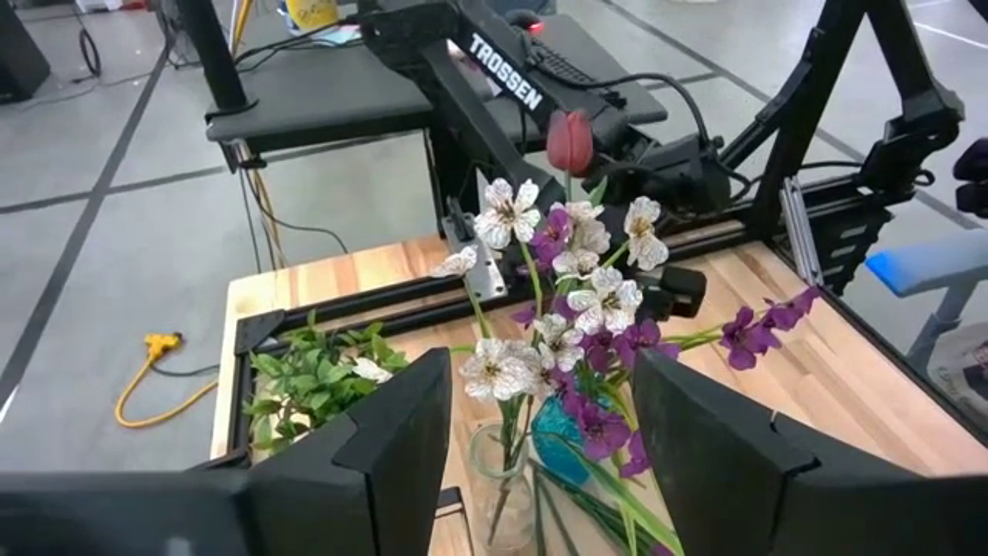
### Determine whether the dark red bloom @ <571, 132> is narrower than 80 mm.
yes

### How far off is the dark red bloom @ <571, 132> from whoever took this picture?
47.2 cm

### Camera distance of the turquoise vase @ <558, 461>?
49.6 cm

